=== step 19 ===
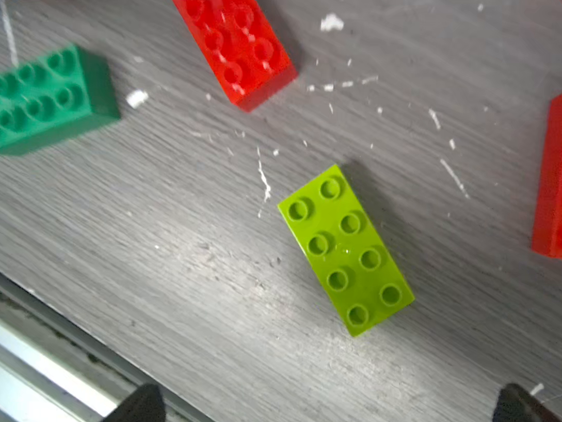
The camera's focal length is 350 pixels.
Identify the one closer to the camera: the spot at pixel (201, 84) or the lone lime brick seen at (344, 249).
the lone lime brick seen at (344, 249)
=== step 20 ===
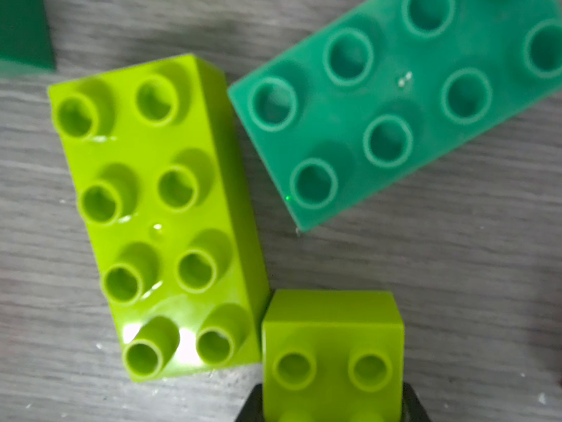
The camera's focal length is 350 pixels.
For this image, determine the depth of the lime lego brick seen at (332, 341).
7.6 cm
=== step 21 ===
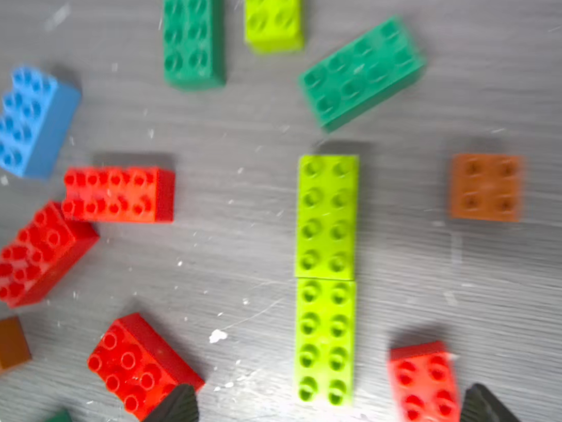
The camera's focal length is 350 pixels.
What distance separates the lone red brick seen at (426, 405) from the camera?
16.9 cm
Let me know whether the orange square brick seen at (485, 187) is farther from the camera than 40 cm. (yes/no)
no
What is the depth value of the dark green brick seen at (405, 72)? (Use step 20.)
6.5 cm
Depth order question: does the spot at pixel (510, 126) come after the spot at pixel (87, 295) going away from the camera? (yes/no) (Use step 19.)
no
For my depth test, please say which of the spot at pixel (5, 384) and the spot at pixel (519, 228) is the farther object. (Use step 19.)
the spot at pixel (5, 384)
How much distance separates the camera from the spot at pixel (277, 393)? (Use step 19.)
18.0 cm
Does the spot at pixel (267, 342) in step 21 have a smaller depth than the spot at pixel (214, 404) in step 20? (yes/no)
no
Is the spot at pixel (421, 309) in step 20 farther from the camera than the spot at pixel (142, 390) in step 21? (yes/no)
no
